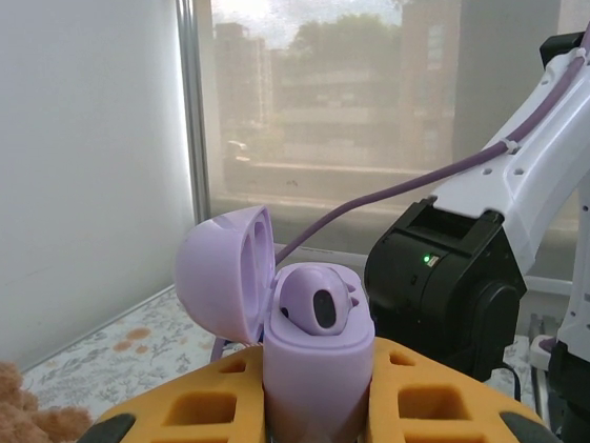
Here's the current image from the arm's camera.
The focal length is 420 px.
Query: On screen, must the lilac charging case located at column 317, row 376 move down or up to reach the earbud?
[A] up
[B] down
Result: [A]
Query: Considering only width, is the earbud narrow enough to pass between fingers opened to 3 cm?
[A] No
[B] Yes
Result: [B]
